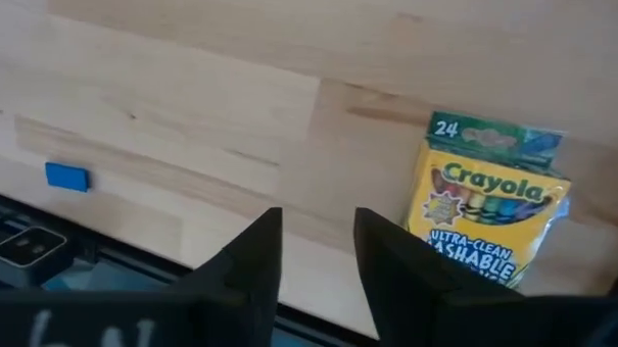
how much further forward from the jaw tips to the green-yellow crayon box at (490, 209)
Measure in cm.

6.7 centimeters

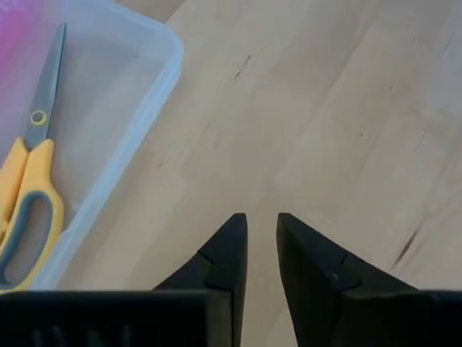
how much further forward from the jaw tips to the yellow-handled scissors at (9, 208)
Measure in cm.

8.6 centimeters

